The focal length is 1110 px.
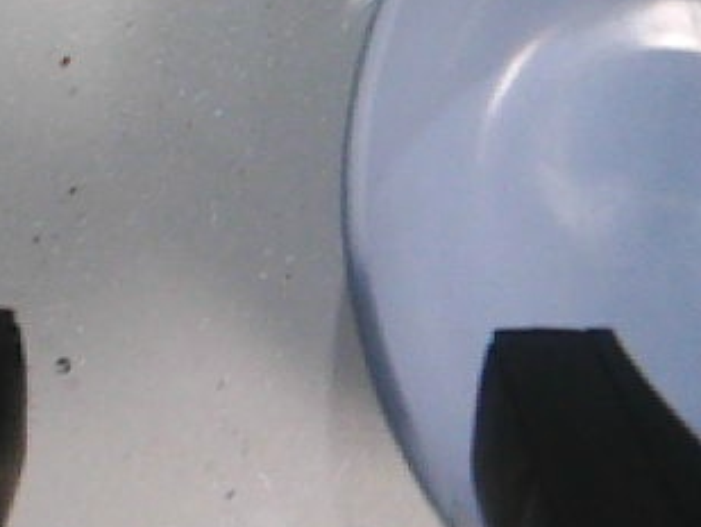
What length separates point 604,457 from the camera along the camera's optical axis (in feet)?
0.31

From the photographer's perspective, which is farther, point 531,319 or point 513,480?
point 531,319

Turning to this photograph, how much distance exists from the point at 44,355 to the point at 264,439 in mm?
41

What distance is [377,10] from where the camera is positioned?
0.14m

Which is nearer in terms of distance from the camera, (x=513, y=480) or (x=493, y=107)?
(x=513, y=480)

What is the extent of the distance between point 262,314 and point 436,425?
5.3 centimetres

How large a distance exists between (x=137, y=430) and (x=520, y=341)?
0.10 m

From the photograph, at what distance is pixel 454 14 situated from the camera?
7.17 inches

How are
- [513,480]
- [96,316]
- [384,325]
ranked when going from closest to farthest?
[513,480] → [384,325] → [96,316]

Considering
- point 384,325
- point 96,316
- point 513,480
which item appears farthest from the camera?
point 96,316

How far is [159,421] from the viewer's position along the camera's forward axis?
0.20 m

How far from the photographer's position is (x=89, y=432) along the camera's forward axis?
0.19 m

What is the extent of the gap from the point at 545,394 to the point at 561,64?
0.380 feet

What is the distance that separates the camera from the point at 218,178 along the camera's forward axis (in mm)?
196

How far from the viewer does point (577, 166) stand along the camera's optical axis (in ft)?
0.68

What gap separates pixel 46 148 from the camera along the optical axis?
0.625ft

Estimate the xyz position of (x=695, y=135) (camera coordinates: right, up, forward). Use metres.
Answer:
(0.063, 0.024, 0.209)

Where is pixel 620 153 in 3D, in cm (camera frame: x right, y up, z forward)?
(4.9, 2.0, 20.7)

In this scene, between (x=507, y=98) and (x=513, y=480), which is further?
(x=507, y=98)

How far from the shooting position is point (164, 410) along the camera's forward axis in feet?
0.64

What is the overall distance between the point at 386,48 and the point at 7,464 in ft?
0.23

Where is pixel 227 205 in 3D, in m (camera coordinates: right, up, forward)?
(-0.022, 0.010, 0.196)

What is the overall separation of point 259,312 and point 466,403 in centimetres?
4.5
